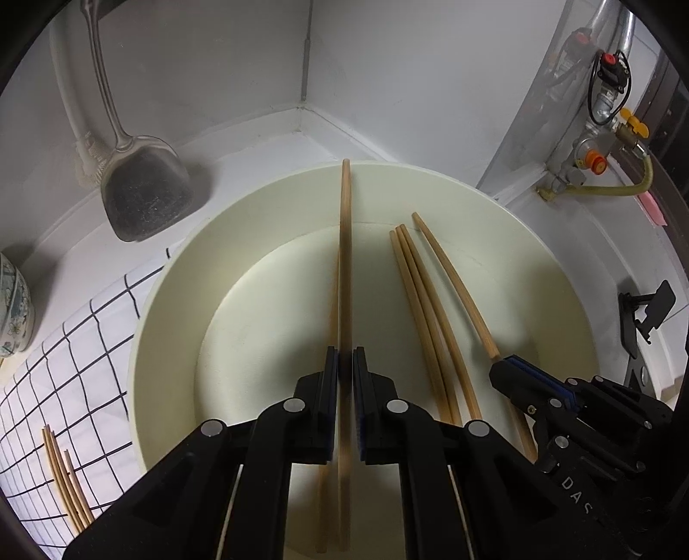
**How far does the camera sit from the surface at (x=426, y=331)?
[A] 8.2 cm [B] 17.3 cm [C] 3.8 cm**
B

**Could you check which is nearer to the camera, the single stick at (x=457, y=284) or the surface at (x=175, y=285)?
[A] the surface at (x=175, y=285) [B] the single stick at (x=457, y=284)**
A

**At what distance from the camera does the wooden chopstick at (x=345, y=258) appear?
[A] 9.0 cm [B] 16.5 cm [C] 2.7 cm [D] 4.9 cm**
B

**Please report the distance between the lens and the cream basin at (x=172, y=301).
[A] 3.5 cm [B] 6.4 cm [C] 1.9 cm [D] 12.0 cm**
D

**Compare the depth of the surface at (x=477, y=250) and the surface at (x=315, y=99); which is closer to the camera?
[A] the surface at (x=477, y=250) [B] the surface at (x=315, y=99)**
A

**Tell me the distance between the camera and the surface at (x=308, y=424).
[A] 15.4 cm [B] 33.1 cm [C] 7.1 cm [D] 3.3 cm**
C

